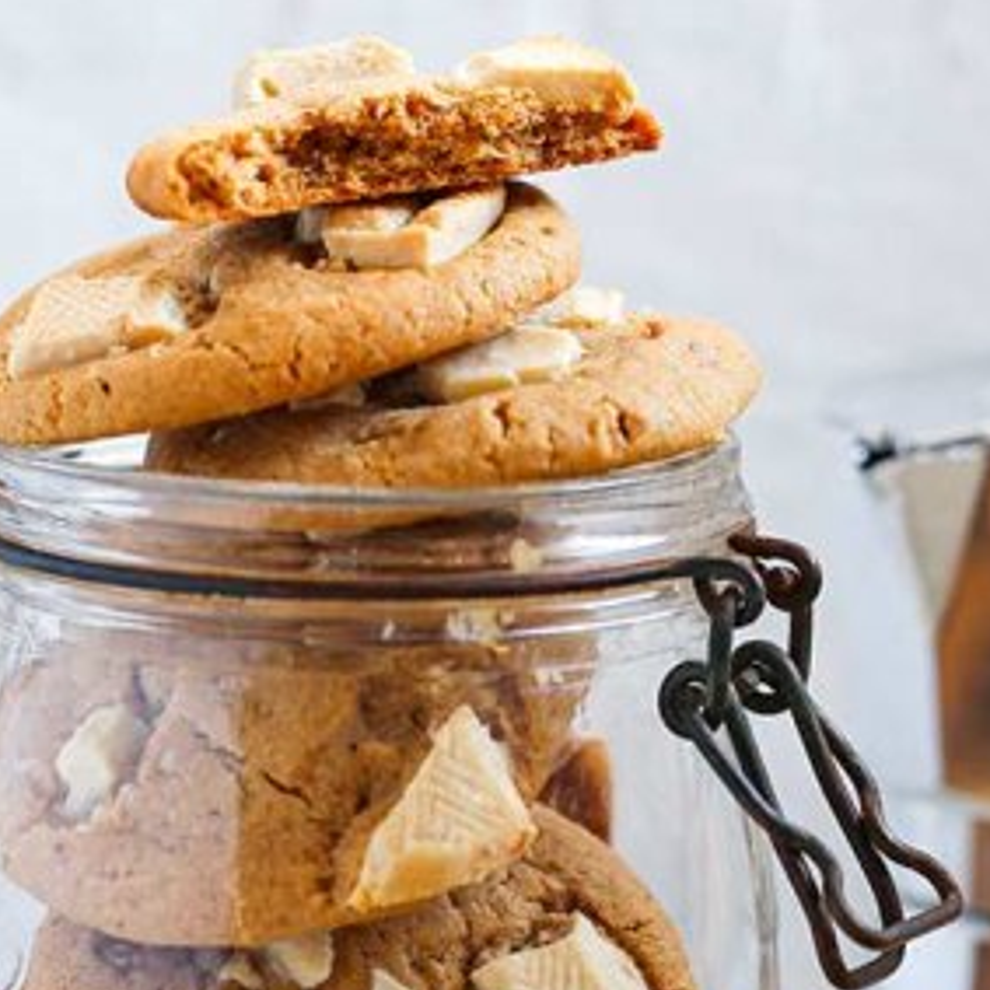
### What's the camera depth reading for the jar wire clasp at <823, 746> in m? Answer in JSON.
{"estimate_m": 0.632}

